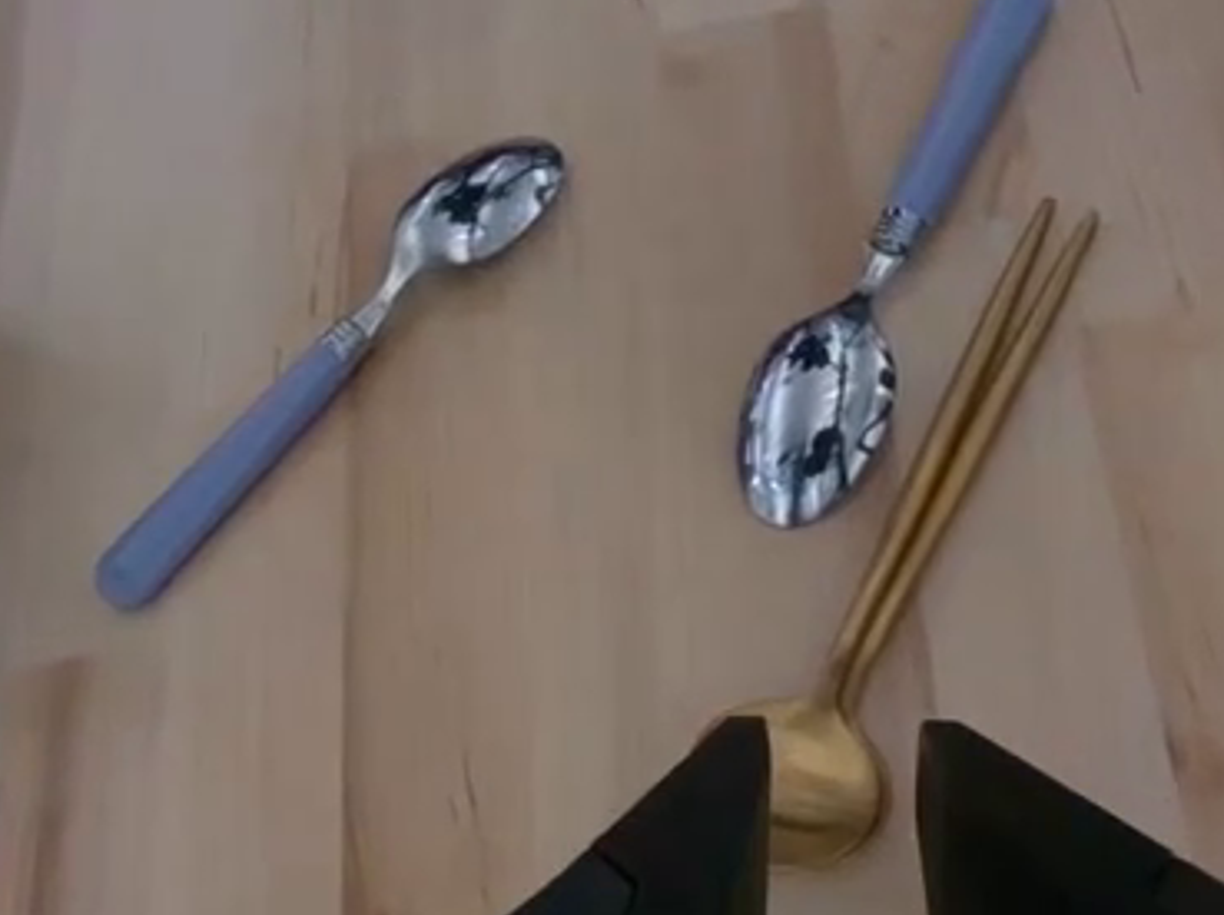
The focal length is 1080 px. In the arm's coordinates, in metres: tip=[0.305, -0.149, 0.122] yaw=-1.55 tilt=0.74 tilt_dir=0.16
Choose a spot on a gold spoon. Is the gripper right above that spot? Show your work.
Gold spoon: at (927, 532)
Spot straight below the gripper: (886, 909)
Gap right in the image ≈ 0.013 m
Gap up in the image ≈ 0.082 m
Image right, in the arm's axes = (cos(yaw), sin(yaw)) = (cos(-1.55), sin(-1.55)) = (0.021, -1.000)
Image up, in the arm's axes = (-sin(yaw), cos(yaw)) = (1.000, 0.021)
Move = gap right · image right + gap up · image up = 0.013 · (0.021, -1.000) + 0.082 · (1.000, 0.021) = (0.082, -0.011) m
Goal = tip + move = (0.305, -0.149) + (0.082, -0.011) = (0.387, -0.160) m
Length of the move = √(0.082² + (-0.011)²) = 0.083 m
Lined up (within 0.02 m)? 0.083 ≥ 0.02, so no
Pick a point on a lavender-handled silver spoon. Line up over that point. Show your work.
Lavender-handled silver spoon: at (877, 270)
Spot straight below the gripper: (886, 909)
Gap right in the image ≈ 0.004 m
Gap up in the image ≈ 0.151 m
Image right, in the arm's axes = (cos(yaw), sin(yaw)) = (cos(-1.55), sin(-1.55)) = (0.021, -1.000)
Image up, in the arm's axes = (-sin(yaw), cos(yaw)) = (1.000, 0.021)
Move = gap right · image right + gap up · image up = 0.004 · (0.021, -1.000) + 0.151 · (1.000, 0.021) = (0.151, -0.001) m
Goal = tip + move = (0.305, -0.149) + (0.151, -0.001) = (0.456, -0.150) m
Length of the move = √(0.151² + (-0.001)²) = 0.151 m
Lined up before moving (within 0.02 m)? 0.151 ≥ 0.02, so no
